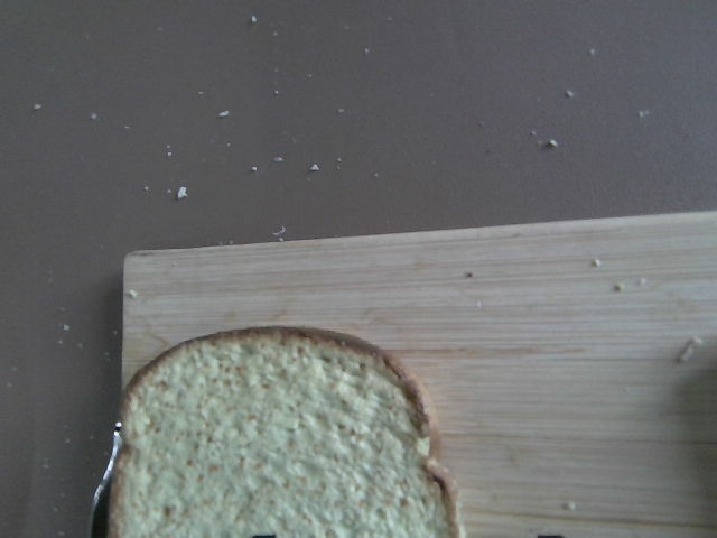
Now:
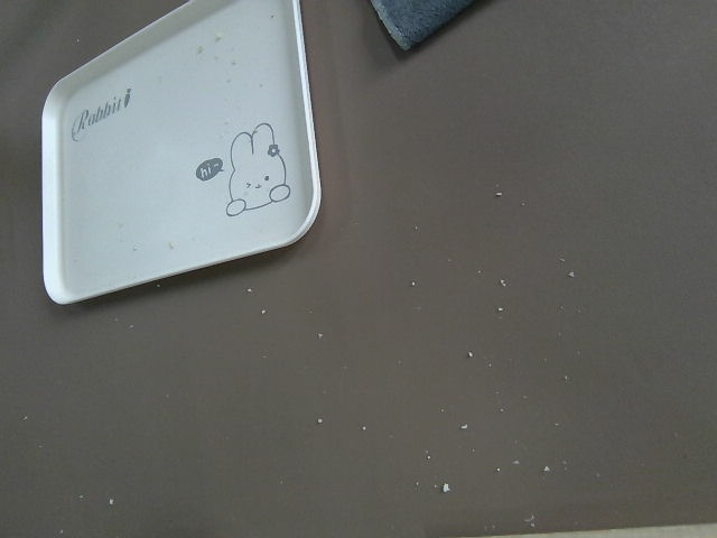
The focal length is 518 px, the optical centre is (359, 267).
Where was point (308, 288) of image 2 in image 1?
out of view
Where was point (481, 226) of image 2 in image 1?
out of view
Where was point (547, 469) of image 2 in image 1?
[315, 167]
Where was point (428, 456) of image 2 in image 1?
[169, 153]
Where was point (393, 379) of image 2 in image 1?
[146, 52]
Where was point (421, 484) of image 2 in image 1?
[152, 189]
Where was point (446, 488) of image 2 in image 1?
[182, 192]
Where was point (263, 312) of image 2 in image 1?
out of view
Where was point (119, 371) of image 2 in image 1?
out of view
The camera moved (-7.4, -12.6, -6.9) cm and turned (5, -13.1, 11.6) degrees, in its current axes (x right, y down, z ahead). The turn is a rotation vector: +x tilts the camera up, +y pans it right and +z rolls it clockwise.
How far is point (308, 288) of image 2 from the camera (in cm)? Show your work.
Same point in image 1: out of view, so can't triangulate
Depth by eye ≈ 35.3 cm
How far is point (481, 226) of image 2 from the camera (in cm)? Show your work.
Same point in image 1: out of view, so can't triangulate
Depth by eye ≈ 30.0 cm
